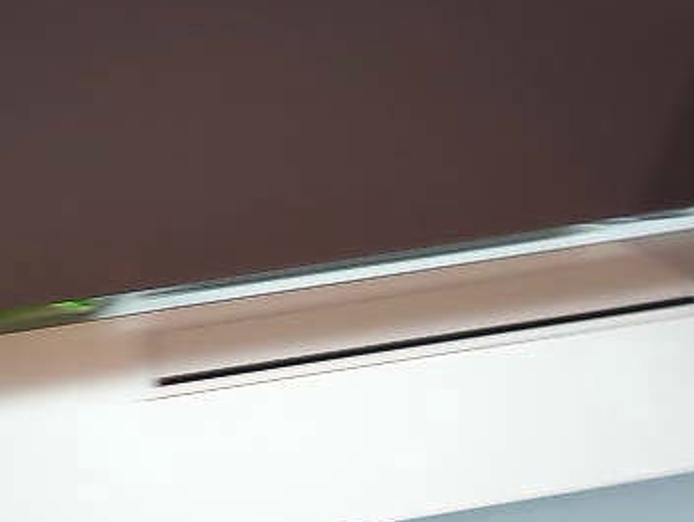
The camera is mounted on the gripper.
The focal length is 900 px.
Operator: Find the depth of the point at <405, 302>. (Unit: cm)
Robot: Maybe 67.3 centimetres.
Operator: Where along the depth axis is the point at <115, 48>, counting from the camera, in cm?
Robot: Its depth is about 61.6 centimetres.
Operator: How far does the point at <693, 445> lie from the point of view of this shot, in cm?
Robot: 46.5 centimetres from the camera.
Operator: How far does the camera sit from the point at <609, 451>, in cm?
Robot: 46.4 centimetres or so.
